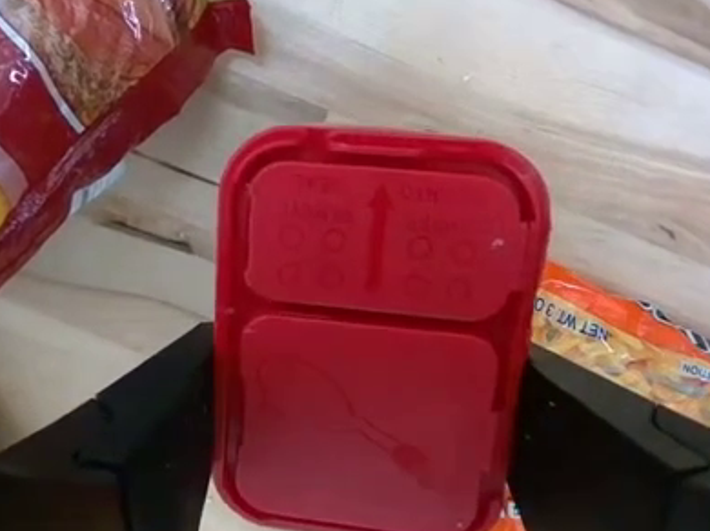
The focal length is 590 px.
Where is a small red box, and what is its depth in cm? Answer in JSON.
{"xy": [375, 350], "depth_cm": 8.6}
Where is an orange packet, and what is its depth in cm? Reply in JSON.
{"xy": [703, 375], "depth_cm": 14.9}
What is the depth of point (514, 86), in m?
0.155
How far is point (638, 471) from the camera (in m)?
0.063
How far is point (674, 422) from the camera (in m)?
0.069
